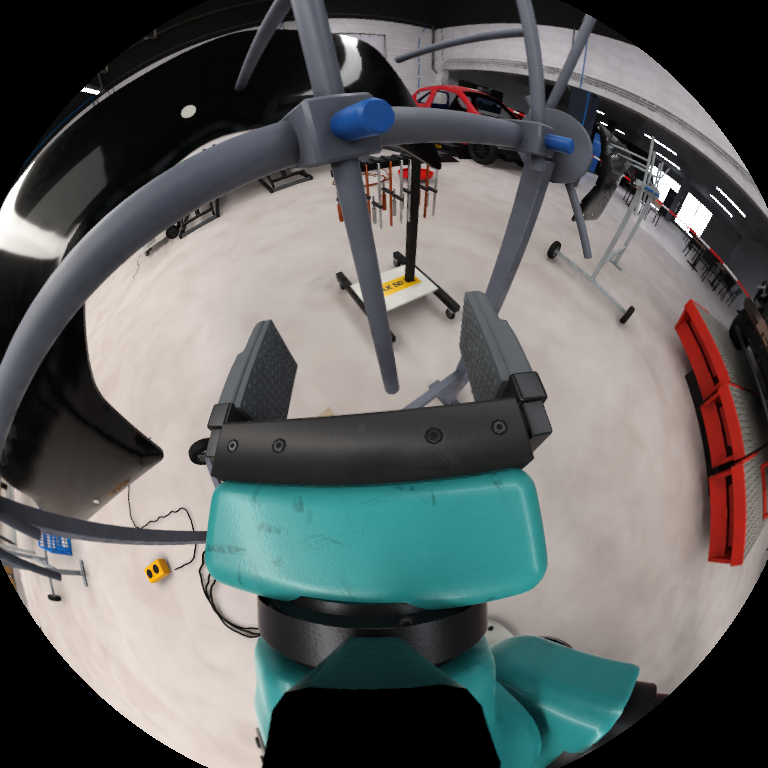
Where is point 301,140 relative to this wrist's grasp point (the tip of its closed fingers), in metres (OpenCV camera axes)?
(-0.046, -0.129, -0.024)

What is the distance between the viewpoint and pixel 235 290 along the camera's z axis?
1.566 meters

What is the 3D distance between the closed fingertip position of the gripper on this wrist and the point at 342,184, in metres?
0.111

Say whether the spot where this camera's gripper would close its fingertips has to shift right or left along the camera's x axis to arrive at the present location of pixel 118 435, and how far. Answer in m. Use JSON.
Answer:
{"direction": "left", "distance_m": 0.578}

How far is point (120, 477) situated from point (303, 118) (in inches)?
32.54

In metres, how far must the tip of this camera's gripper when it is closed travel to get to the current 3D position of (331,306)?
1.390

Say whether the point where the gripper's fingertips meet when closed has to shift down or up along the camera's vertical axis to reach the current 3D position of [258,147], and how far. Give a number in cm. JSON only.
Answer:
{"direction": "up", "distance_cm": 12.2}

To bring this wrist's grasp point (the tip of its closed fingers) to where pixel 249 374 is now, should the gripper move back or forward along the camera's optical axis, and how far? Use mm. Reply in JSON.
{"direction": "back", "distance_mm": 32}

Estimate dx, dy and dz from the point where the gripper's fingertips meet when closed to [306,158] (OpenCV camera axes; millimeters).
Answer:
(-44, -121, -13)

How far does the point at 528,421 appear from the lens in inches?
2.69

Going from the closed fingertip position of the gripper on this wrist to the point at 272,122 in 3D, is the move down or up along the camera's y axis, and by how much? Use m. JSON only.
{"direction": "up", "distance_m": 0.359}

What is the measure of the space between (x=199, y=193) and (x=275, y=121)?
0.294 metres

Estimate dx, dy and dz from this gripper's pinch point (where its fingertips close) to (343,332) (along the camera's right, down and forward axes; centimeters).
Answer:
(-20.8, -24.6, 119.3)

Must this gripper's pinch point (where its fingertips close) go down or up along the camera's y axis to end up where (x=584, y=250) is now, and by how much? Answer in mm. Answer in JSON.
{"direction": "up", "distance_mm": 225}

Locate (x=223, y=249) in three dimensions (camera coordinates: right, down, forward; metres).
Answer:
(-1.577, -1.322, 1.911)

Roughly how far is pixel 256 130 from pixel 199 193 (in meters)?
0.057

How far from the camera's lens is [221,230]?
2.164m

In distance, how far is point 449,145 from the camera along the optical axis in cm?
322.3

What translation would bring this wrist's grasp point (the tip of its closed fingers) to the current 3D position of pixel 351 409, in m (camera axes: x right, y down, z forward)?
(-0.137, 0.140, 0.991)

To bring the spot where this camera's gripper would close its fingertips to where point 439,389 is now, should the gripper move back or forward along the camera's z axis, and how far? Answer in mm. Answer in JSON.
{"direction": "forward", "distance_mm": 708}
